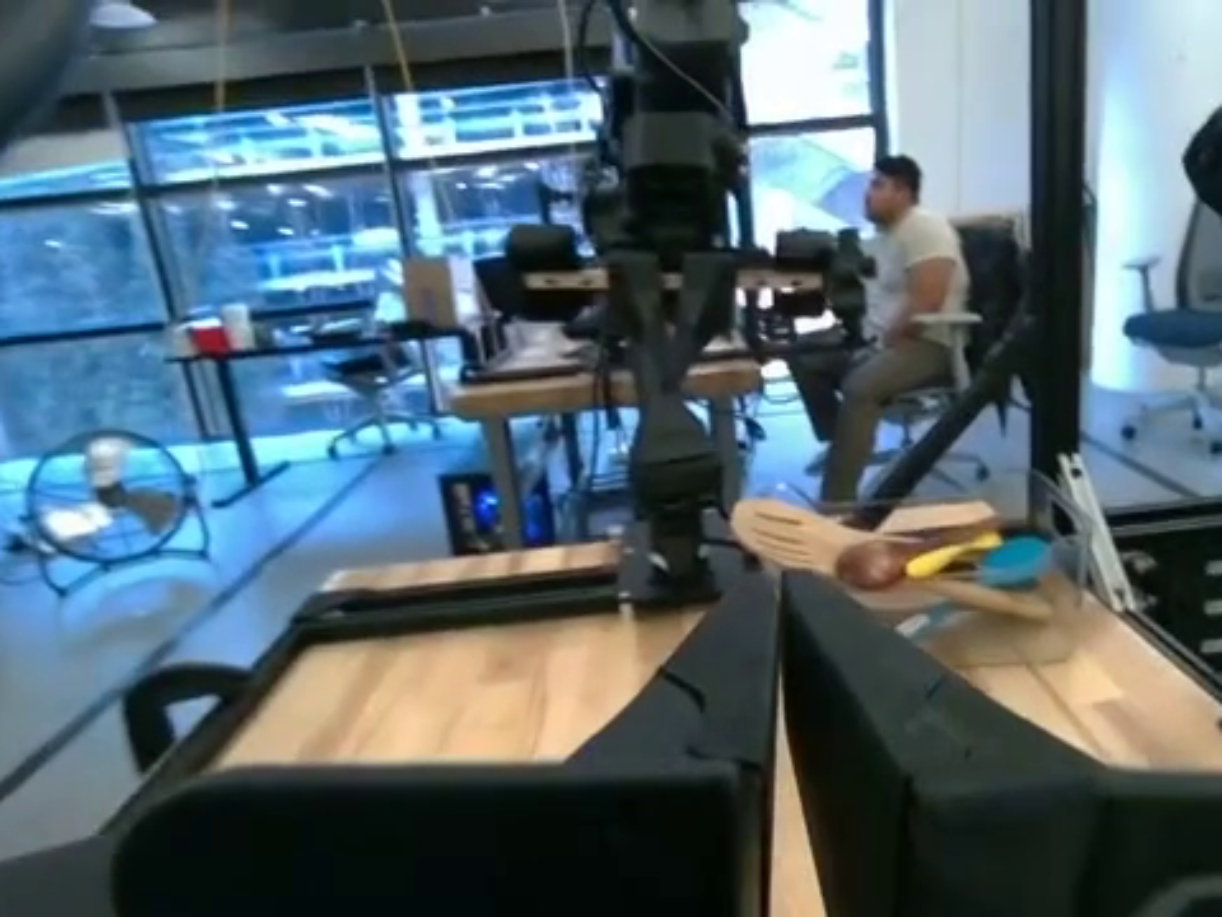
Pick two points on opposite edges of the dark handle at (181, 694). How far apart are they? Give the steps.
True size: about 8.9 cm
Edge pixels: (128, 738), (217, 665)
Size in the image = sqrt((217 - 128)^2 + (738 - 665)^2) = 115 px
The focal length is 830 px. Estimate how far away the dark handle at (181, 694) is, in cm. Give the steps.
Depth = focal length * true size / size in the image = 830 * 8.9 / 115 = 64.2 cm
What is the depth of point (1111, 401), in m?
3.926
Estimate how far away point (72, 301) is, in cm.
439.5
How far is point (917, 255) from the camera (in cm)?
288.1
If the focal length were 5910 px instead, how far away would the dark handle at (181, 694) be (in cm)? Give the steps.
Depth = focal length * true size / size in the image = 5910 * 8.9 / 115 = 457.4 cm
